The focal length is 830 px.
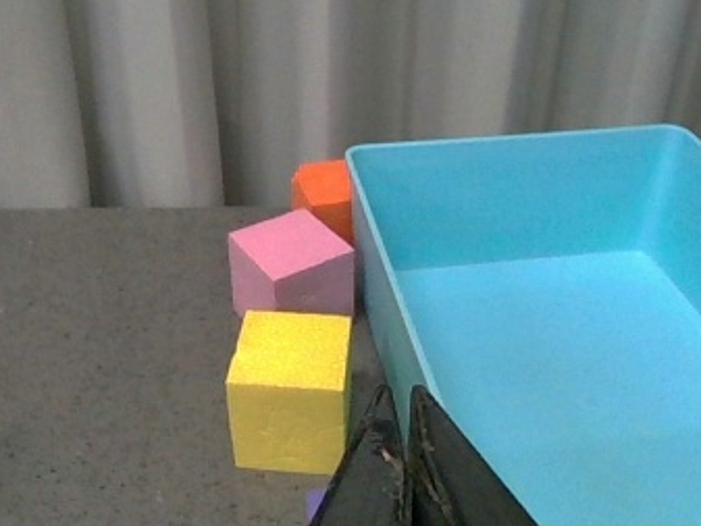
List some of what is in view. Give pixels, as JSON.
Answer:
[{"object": "turquoise bin", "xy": [581, 150]}]

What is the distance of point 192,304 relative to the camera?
1.863 ft

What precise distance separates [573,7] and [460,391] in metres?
0.335

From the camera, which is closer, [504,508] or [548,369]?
[504,508]

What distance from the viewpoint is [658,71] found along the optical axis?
2.078 ft

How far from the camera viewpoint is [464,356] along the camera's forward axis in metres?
0.525

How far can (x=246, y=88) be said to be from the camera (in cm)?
67.7

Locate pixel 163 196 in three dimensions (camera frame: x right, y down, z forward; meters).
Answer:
(-0.158, -0.056, 0.692)

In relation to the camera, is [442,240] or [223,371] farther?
[442,240]

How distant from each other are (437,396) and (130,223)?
0.369 metres

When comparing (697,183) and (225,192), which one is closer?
(697,183)

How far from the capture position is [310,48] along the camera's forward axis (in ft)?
2.101

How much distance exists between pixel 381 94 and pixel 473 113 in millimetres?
80

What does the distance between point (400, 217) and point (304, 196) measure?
6.8 centimetres

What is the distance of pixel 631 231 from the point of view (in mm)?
620

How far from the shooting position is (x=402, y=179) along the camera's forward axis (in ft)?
1.851

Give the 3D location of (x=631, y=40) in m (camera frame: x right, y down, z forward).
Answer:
(0.213, -0.170, 0.631)

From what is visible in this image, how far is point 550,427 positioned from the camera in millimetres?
478
